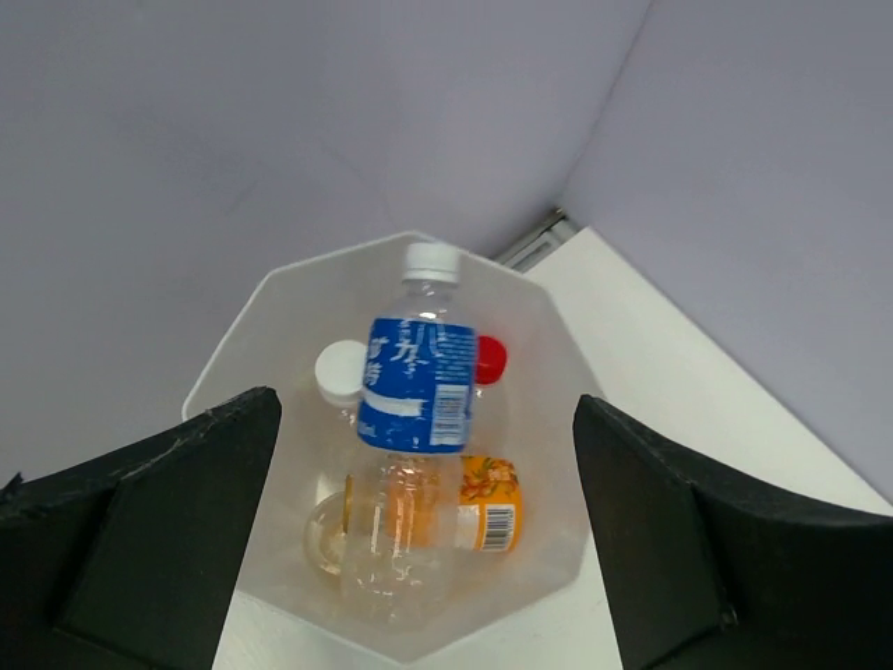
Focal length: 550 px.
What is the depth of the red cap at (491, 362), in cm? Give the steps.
Actual size ~ 3.4 cm
Endpoints: (491, 337), (491, 384)
Size in the image = 384 - 337 = 47 px
Depth = focal length * actual size / size in the image = 550 * 3.4 / 47 = 39.8 cm
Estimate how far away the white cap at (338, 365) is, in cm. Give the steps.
Actual size ~ 4.2 cm
Endpoints: (334, 405), (342, 341)
Size in the image = sqrt((342 - 334)**2 + (405 - 341)**2) = 64 px
Depth = focal length * actual size / size in the image = 550 * 4.2 / 64 = 36.1 cm
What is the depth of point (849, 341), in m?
0.518
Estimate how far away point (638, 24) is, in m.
0.485
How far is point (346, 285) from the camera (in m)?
0.352
